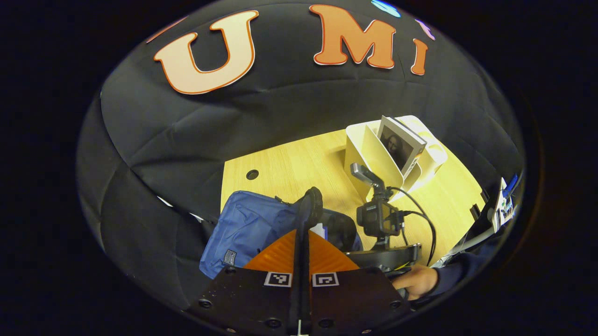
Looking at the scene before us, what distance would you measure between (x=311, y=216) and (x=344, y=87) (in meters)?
0.536

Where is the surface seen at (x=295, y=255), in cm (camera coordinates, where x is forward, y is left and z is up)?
(9.3, 0.2, -7.0)

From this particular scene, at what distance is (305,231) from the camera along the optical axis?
13.4 centimetres

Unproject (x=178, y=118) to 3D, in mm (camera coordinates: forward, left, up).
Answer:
(358, 411, 202)

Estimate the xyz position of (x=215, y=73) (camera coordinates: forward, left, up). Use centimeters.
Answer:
(29.3, 23.9, 31.9)

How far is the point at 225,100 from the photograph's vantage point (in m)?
0.398

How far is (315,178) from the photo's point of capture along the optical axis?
55.6cm

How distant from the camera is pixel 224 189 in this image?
58.5 centimetres

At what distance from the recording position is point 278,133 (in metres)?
0.619

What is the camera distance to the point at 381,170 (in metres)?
0.441

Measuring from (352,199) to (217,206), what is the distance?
0.738 meters

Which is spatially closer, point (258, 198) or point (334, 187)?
point (258, 198)

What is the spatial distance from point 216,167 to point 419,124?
3.047 ft

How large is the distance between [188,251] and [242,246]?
40.2 centimetres

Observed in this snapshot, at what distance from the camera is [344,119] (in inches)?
24.72

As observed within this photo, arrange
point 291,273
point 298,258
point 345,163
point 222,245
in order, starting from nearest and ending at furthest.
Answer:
1. point 291,273
2. point 298,258
3. point 222,245
4. point 345,163

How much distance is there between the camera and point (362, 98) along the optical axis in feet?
1.734

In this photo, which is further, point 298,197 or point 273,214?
point 298,197

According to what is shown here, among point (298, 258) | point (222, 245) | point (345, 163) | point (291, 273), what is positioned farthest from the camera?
point (345, 163)

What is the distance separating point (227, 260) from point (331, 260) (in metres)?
0.316

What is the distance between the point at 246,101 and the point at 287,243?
49.0 cm

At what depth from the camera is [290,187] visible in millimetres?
546
